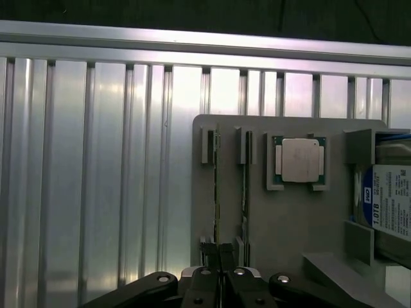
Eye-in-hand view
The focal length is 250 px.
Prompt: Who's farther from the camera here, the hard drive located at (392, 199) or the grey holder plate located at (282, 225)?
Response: the grey holder plate

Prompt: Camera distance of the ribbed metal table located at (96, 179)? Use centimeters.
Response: 25.8 centimeters

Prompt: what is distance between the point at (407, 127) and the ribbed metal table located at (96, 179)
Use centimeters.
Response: 34.2 centimeters

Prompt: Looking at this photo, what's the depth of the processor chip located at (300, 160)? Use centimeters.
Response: 24.7 centimeters

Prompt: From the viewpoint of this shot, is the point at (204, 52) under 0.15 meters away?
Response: no

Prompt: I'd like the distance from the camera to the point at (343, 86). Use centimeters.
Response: 27.4 centimeters

